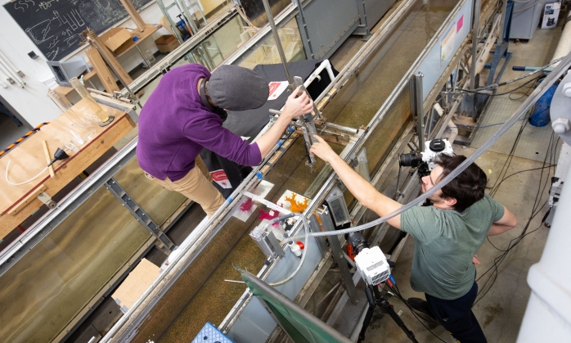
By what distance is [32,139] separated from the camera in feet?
9.68

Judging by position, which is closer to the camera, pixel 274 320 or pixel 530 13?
pixel 274 320

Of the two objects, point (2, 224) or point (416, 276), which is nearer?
point (416, 276)

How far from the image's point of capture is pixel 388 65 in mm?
2437

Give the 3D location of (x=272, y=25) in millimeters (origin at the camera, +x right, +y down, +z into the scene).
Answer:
(-51, -583, 1309)

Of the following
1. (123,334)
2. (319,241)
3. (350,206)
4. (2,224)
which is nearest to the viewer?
(123,334)

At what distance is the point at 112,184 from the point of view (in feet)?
9.24

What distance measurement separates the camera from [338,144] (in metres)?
1.88

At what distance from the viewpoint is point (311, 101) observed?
5.13 ft

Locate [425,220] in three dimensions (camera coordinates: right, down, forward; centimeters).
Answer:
(64, 22, 149)

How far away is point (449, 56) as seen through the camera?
268cm

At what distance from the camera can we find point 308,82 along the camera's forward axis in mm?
2369

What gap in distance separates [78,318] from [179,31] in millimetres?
3759

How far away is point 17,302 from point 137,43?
172 inches

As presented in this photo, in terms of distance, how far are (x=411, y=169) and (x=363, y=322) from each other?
128cm

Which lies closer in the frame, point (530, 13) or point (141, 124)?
point (141, 124)

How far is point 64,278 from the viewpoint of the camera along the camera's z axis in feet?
9.55

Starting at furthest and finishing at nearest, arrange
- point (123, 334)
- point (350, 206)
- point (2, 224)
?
1. point (2, 224)
2. point (350, 206)
3. point (123, 334)

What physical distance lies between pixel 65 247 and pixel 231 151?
2.16m

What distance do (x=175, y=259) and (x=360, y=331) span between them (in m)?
1.35

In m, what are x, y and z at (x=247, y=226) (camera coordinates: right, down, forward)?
(-0.19, 0.28, 1.69)

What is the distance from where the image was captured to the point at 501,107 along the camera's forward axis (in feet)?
12.4

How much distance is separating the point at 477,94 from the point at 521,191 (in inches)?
44.5
